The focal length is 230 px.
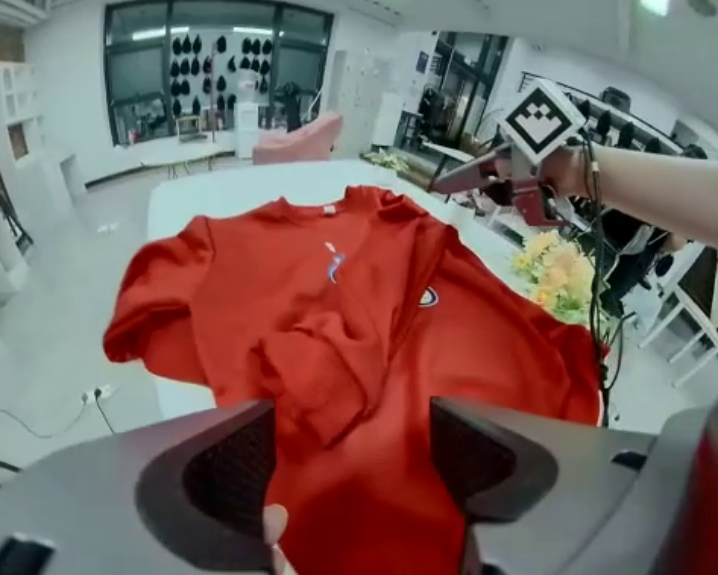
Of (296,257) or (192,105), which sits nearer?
(296,257)

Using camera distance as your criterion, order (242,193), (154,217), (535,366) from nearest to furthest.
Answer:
(535,366) < (154,217) < (242,193)

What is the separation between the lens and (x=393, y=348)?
20.1 cm

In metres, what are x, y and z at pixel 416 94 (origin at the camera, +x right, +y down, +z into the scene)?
(1.265, -4.299, 4.115)

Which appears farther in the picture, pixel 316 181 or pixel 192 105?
pixel 192 105

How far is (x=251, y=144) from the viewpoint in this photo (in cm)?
299.7

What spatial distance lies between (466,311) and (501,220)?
2.975m

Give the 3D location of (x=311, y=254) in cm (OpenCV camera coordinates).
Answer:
(-6.0, -4.3, 28.6)

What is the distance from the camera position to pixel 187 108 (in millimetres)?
2464

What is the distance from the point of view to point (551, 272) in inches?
11.69

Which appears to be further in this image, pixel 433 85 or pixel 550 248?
pixel 433 85

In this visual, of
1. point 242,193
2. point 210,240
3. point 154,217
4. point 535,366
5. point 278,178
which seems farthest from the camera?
point 278,178

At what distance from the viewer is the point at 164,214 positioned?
32.5cm

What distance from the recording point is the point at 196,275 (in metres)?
0.217

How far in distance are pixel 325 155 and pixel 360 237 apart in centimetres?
181.7

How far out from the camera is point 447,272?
0.290 metres

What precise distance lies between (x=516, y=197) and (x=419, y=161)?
4439 mm

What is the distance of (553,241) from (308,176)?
0.547 meters

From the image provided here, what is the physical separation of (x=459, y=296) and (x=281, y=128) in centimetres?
458.8

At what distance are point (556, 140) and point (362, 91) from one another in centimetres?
447.8

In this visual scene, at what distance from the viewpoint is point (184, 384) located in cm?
15.3

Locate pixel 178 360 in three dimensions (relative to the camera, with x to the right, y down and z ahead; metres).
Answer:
(-0.154, 0.062, 0.162)

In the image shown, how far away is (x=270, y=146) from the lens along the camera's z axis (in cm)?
153.6
